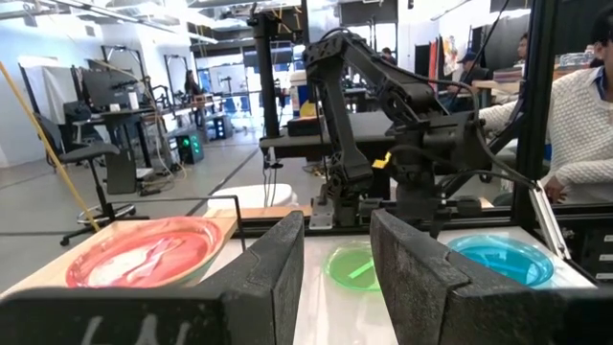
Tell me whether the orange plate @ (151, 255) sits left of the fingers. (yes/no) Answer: Yes.
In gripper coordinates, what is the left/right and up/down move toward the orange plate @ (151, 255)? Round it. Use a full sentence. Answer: It's 20 centimetres to the left and 16 centimetres down in the gripper's frame.
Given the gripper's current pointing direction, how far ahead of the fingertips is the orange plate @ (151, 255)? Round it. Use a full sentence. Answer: Along the tool axis, the orange plate @ (151, 255) sits beyond the tool tip by 21 centimetres.
